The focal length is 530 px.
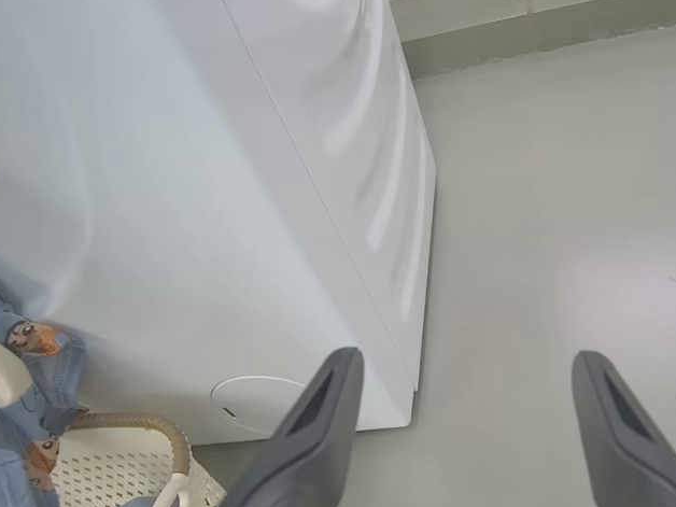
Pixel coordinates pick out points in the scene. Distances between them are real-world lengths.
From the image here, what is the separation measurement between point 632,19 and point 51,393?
93.1 centimetres

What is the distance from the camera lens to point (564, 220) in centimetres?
57.1

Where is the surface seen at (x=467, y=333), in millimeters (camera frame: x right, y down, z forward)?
(130, 81, 517)

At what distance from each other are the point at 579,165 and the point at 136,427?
1.825 ft

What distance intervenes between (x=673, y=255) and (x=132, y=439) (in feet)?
1.696

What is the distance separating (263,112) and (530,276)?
13.96 inches

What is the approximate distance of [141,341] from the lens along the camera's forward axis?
0.415m

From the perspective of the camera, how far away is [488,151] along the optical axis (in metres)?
0.728

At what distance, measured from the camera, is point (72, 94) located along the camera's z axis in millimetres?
274

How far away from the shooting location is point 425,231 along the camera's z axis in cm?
61.5

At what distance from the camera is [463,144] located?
76.4 cm

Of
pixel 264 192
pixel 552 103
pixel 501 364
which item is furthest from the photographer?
pixel 552 103

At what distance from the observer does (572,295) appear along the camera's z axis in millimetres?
493

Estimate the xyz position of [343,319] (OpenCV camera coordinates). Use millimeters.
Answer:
(4, 44, 358)

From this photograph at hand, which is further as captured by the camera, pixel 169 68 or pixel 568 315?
pixel 568 315

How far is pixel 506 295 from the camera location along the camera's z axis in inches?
20.80

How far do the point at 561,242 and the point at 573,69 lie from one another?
401 millimetres

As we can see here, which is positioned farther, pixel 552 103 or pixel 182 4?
pixel 552 103

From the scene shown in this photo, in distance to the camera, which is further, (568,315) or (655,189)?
(655,189)

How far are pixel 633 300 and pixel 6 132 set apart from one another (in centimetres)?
48.7

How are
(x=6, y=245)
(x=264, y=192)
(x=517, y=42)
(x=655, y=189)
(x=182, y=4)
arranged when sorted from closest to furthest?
(x=182, y=4) → (x=264, y=192) → (x=6, y=245) → (x=655, y=189) → (x=517, y=42)

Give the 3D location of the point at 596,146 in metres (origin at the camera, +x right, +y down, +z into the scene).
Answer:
(0.334, -0.141, 0.641)

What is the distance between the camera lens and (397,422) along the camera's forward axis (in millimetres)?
449
